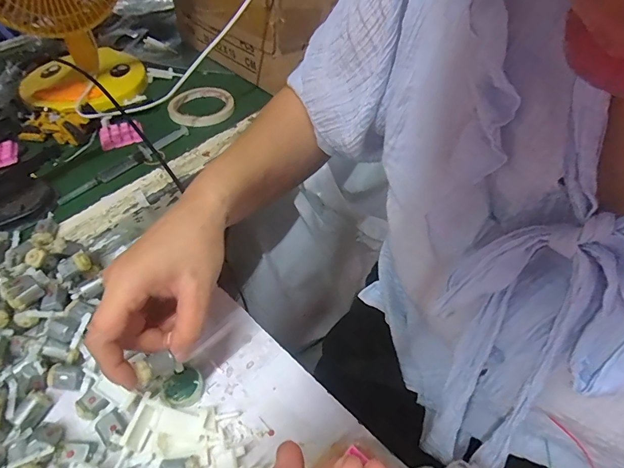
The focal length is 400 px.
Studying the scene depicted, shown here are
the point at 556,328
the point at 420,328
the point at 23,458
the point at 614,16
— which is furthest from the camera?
the point at 420,328

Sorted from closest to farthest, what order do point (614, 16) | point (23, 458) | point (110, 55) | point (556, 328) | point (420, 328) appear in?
point (614, 16) < point (556, 328) < point (23, 458) < point (420, 328) < point (110, 55)

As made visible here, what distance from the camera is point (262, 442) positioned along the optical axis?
315 millimetres

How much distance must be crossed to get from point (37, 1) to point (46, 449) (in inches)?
20.41

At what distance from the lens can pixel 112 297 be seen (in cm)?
25.0

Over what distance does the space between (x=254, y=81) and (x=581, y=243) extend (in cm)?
57.2

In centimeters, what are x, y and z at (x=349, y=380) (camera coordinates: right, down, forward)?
(3.8, 15.5, 42.6)

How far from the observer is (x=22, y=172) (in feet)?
1.65

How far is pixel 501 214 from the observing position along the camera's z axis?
0.24 metres

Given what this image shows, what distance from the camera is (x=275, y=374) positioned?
1.144 feet

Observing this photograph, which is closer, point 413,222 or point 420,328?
point 413,222

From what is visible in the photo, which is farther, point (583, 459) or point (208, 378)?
point (208, 378)

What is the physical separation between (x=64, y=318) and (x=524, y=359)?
1.188 feet

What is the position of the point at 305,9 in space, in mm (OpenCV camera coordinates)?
(-10, -317, 566)

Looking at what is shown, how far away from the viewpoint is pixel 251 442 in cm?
31.4

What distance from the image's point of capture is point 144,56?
0.71m

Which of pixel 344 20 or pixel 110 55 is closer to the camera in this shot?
pixel 344 20

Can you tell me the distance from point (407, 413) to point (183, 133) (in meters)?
0.46

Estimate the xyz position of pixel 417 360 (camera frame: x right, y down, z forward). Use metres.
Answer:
(0.094, 0.114, 0.367)

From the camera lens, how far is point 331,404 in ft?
1.09

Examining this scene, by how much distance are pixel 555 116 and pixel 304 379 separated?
265 millimetres

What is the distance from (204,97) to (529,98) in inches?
21.48

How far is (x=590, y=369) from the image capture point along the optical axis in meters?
0.22
